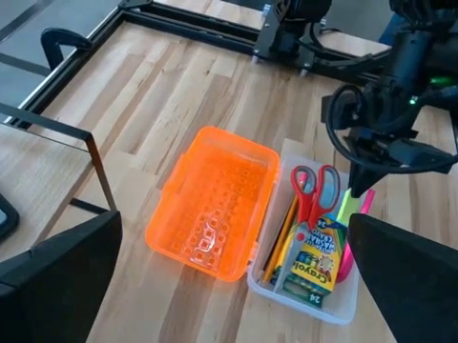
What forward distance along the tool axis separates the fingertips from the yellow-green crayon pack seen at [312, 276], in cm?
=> The yellow-green crayon pack seen at [312, 276]: 22.1 centimeters.
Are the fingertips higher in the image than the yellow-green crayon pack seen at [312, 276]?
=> Yes.
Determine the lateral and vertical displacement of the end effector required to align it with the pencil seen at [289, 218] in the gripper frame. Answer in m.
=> It's 0.096 meters right and 0.154 meters down.
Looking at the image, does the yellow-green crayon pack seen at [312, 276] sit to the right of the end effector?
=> yes
